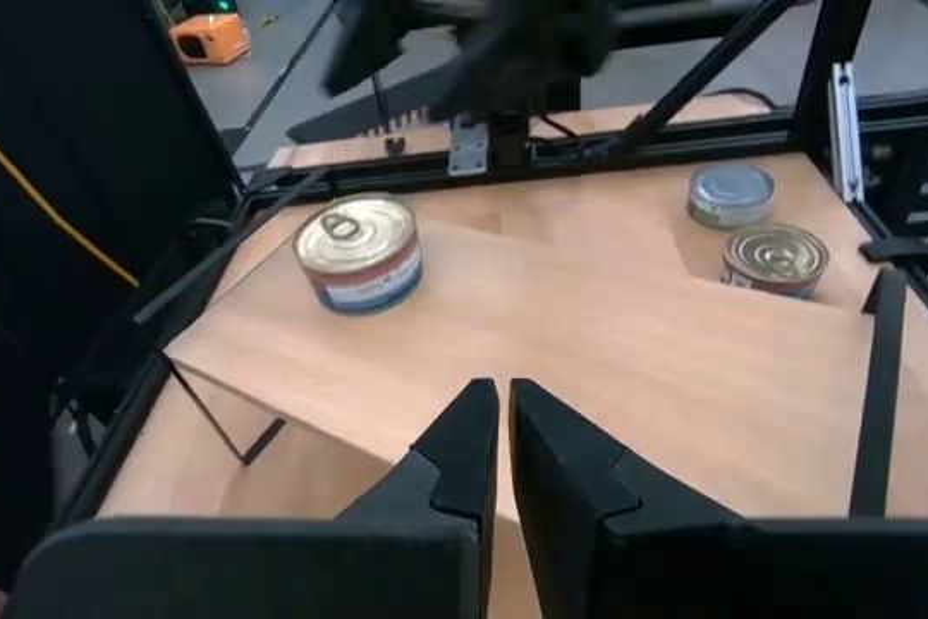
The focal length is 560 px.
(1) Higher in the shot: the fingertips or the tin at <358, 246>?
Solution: the tin at <358, 246>
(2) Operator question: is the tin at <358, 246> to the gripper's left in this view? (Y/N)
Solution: Y
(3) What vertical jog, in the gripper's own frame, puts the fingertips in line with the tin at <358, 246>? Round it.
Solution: 3 centimetres down
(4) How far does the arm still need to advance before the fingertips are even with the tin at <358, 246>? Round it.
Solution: 26 centimetres
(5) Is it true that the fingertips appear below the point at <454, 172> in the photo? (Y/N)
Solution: Y
